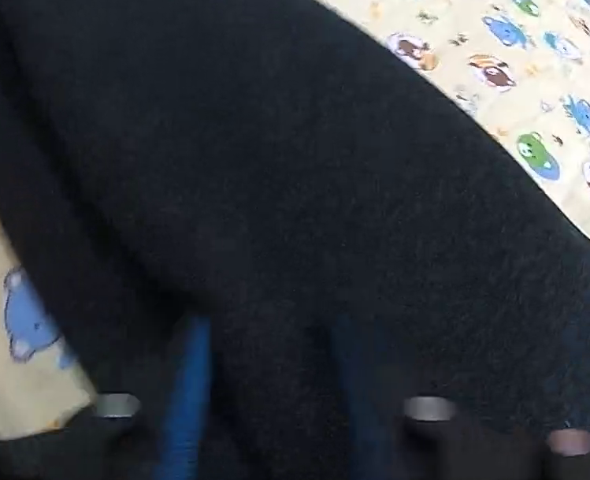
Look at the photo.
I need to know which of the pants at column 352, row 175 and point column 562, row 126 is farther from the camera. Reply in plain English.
point column 562, row 126
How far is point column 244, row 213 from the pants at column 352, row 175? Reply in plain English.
Around 3.3 cm.
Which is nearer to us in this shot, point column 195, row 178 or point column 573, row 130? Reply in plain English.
Point column 195, row 178.
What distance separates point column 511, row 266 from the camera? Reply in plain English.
Point column 511, row 266 sits about 13.0 cm away.
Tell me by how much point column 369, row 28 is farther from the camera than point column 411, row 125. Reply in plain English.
It's 10.9 cm farther away.
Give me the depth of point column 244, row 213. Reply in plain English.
Looks like 13.3 cm.
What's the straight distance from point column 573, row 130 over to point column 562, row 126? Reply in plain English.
About 1.0 cm apart.
